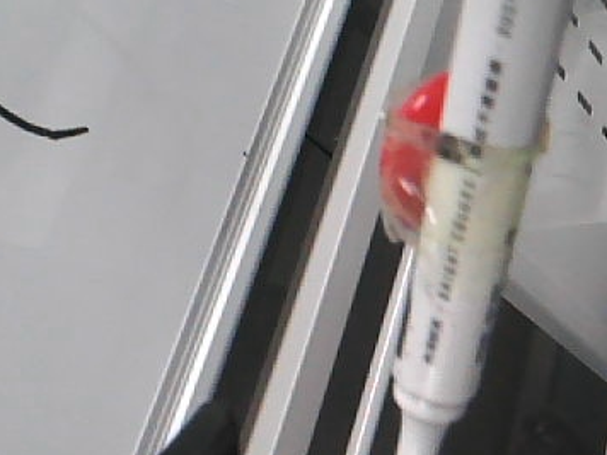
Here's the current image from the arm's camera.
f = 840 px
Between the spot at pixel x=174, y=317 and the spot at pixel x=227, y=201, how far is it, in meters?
0.05m

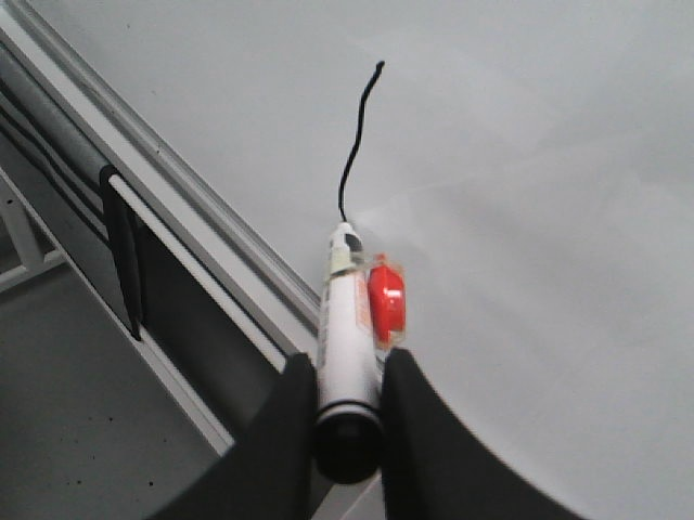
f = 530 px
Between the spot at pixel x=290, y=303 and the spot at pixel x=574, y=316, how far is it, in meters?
0.19m

